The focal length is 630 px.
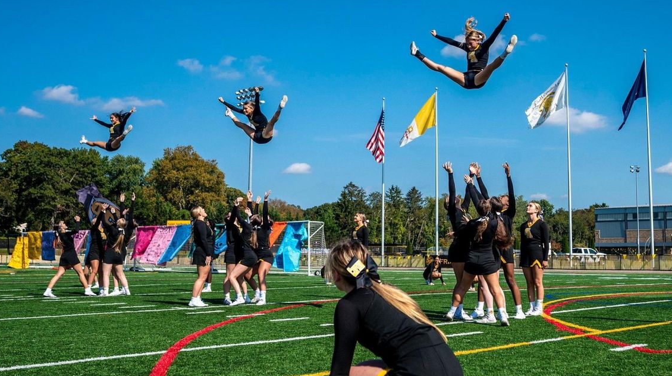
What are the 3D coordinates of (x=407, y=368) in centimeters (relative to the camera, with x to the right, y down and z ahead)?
(37, 92, 323)

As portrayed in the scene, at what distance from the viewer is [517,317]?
1032cm

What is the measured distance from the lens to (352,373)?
3466 mm

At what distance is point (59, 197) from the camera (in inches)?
2728

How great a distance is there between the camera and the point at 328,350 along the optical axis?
7366mm

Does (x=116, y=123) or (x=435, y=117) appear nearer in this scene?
(x=116, y=123)

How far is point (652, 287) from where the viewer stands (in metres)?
19.3

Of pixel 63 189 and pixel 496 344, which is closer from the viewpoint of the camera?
pixel 496 344

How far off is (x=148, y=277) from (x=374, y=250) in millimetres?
31244

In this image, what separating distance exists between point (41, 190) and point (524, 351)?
70.3 metres

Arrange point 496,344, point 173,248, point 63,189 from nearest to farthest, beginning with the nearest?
point 496,344, point 173,248, point 63,189

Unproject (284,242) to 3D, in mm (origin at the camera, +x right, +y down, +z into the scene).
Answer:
(-2330, 2452, 28725)

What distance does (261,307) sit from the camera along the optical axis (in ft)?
41.1

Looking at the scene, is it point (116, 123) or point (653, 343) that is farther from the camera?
point (116, 123)

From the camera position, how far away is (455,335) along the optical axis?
850cm

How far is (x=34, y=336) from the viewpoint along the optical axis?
840 cm

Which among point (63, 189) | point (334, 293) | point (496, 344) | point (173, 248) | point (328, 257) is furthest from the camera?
point (63, 189)

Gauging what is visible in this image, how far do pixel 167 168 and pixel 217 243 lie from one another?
49638 millimetres

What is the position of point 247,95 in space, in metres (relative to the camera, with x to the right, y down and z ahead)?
(-3.53, -3.71, 25.38)

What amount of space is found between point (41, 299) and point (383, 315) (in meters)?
13.3

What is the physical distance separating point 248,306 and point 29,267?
31.5m

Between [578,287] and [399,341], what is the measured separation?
17260 mm

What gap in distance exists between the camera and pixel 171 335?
848cm
